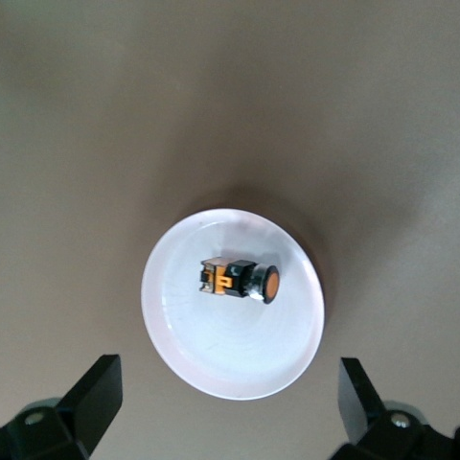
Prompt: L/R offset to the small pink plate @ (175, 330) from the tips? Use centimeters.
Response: left 7.3 centimeters

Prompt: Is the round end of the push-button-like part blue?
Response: No, it's orange.

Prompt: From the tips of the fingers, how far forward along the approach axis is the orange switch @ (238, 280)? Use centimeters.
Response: around 15.9 centimeters

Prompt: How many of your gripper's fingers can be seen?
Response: Two

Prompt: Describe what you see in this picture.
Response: A small orange and black part that looks like a push-button switch sits on a round, pale plate on a plain greyish-brown surface, with black gripper fingers at the bottom corners.

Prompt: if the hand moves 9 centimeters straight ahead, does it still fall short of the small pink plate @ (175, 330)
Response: yes

